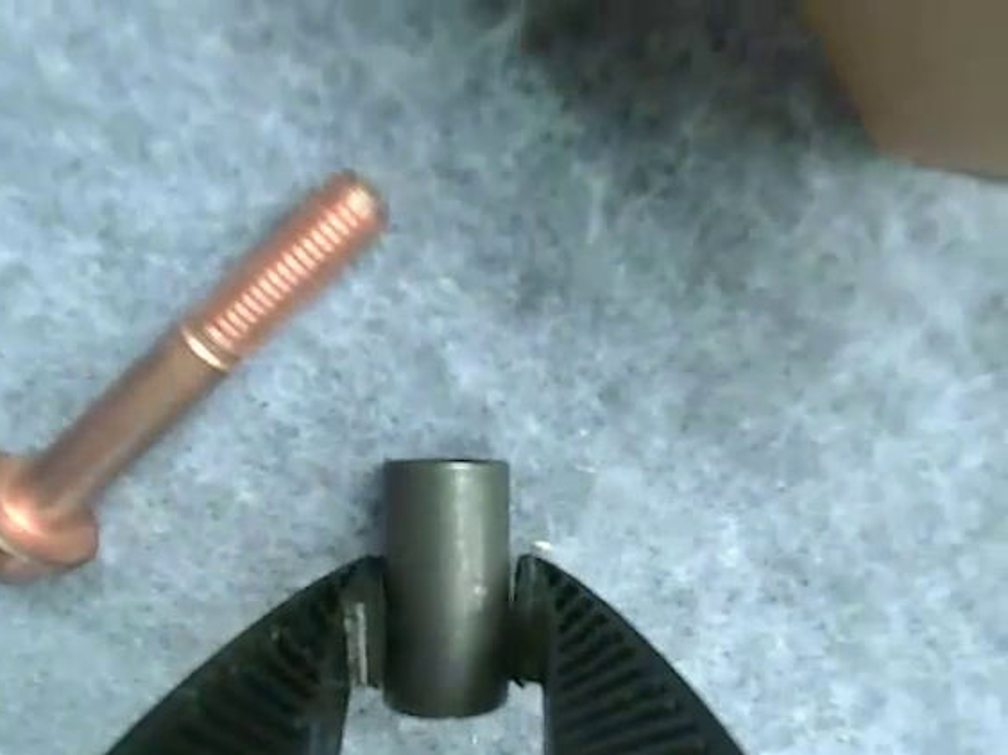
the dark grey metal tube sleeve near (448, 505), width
1.7 centimetres
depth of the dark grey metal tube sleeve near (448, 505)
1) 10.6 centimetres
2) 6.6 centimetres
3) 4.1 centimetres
1
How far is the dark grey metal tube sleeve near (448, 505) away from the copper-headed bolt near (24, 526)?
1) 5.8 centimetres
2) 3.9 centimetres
1
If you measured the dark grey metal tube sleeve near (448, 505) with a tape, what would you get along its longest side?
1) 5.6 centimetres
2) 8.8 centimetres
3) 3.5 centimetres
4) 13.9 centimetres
3
